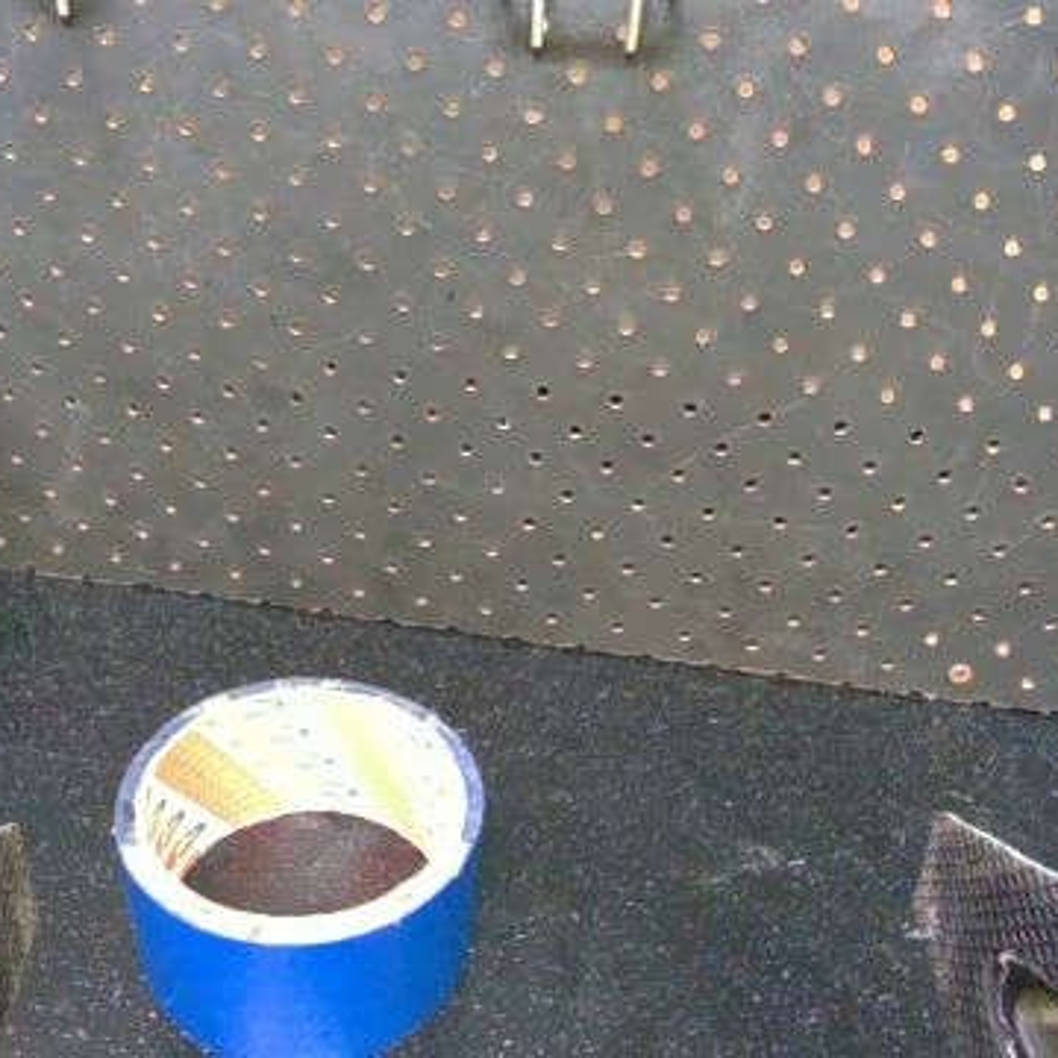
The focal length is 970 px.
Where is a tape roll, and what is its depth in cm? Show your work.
Pixel: (301, 968)
Endpoints: (124, 866), (474, 866)
Span in pixels = 474 - 124 = 350 px
True span ≈ 8.0 cm
Distance from the camera = focal length × true span / span in pixels = 970 × 8.0 / 350 = 22.2 cm
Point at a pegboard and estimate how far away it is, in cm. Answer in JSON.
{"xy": [818, 348], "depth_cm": 31.9}
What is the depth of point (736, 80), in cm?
28.9
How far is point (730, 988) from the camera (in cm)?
25.9
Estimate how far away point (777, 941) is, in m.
0.272
